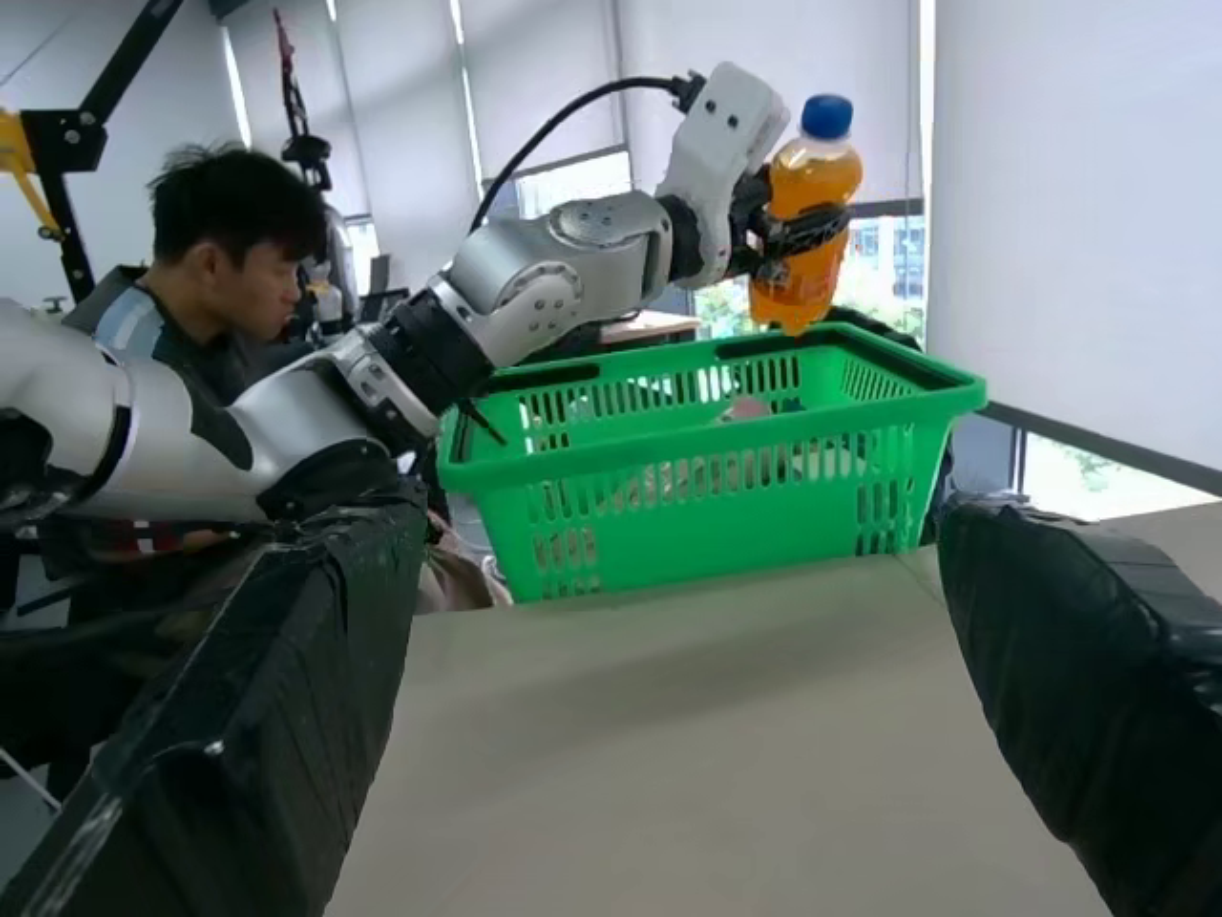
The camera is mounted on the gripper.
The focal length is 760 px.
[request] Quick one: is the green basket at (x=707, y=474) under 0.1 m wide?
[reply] no
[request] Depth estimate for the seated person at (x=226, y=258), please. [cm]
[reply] I'd estimate 92 cm.
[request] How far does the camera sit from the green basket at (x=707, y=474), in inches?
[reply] 21 in.
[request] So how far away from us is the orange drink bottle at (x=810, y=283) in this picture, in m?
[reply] It's 0.51 m away.
